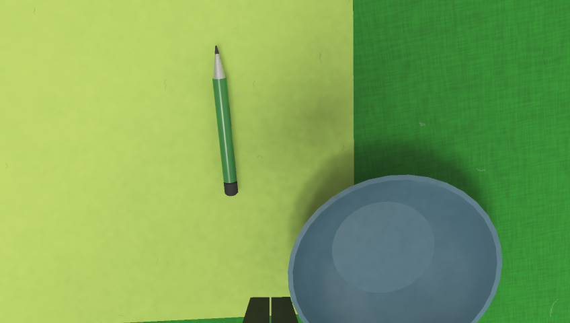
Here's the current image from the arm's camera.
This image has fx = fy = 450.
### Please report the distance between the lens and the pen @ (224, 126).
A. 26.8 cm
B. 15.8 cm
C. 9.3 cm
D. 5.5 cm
A

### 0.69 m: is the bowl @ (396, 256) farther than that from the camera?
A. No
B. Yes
A

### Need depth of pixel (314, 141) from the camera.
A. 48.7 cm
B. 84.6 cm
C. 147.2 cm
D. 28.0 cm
D

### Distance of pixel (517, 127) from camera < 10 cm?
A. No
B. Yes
A

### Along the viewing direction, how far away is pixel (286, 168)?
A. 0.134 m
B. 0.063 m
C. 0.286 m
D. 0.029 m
C

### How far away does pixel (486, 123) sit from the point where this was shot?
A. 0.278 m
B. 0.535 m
A

